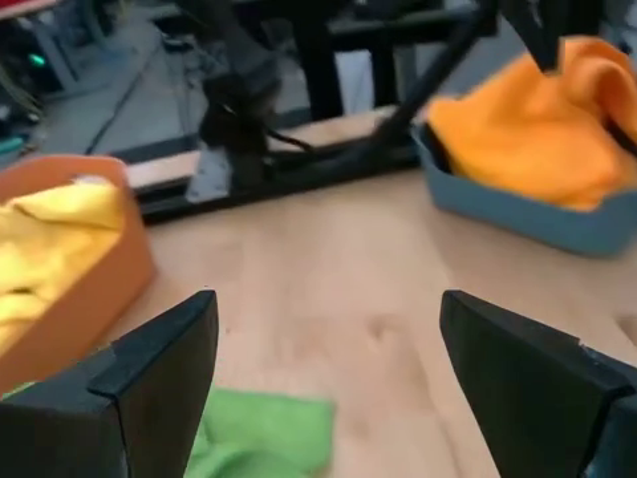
* **real distance the point at (397, 255) to the point at (61, 170) (centimetres):** 36.5
* **real distance the point at (506, 444) to the point at (477, 325) (centimetres):** 2.3
* **real distance the point at (373, 340) to the point at (98, 150) (centimetres):** 325.4
* **lens-to-point at (61, 170) distance (centimetres):** 44.8
* **further back: the point at (397, 255) or the point at (506, 444):** point at (397, 255)
* **the point at (69, 335) distance from viewpoint (centimetres):** 35.1
* **camera-to-point at (373, 340) distance (centimetres):** 34.0
* **more distant of the point at (477, 325) / the point at (98, 150):** point at (98, 150)
